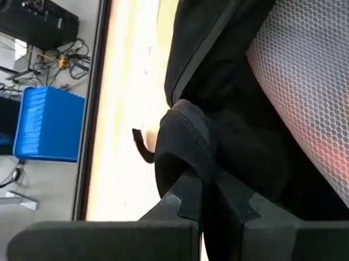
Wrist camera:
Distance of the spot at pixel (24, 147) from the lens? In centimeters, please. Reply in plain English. From the viewpoint of this photo, the spot at pixel (24, 147) is 139.1 centimeters away.
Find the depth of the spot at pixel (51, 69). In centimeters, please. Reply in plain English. From the viewpoint of this photo, the spot at pixel (51, 69) is 255.9 centimeters away.
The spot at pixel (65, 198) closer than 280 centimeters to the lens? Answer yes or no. yes
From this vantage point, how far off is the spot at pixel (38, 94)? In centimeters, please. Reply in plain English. Measured from the camera, the spot at pixel (38, 94) is 140.2 centimeters away.
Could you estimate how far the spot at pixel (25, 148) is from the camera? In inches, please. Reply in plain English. The spot at pixel (25, 148) appears at a camera distance of 54.6 inches.
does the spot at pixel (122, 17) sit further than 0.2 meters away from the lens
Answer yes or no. yes
